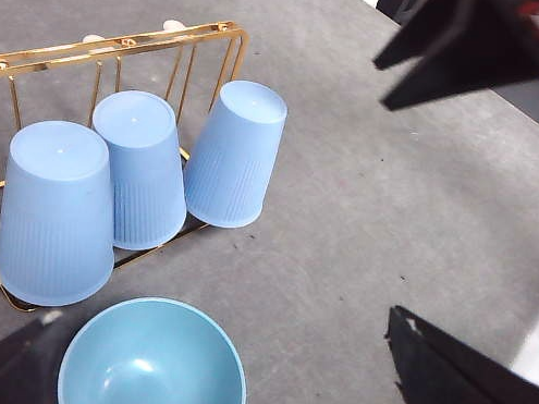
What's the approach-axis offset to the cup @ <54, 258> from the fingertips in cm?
18.2

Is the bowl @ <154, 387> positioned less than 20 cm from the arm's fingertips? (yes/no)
no

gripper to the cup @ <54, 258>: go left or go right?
left

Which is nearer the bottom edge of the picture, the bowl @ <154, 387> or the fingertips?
the bowl @ <154, 387>

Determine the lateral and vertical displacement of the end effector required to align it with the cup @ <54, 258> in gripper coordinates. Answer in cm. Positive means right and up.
-11.1, -7.3

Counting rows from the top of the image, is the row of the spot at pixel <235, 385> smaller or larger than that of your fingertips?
larger

